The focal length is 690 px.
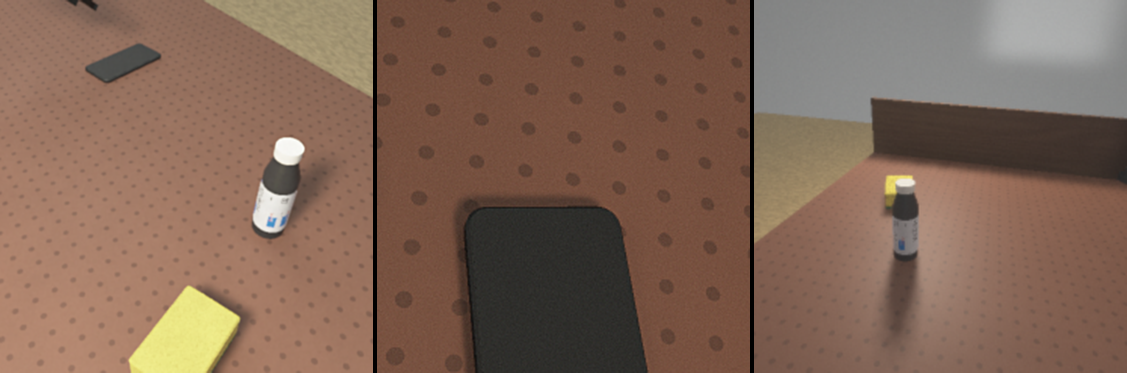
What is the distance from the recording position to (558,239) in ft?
0.98

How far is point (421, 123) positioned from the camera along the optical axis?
0.31 meters

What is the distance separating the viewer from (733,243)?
33.4 centimetres

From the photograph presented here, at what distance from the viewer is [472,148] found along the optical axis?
31.5 centimetres
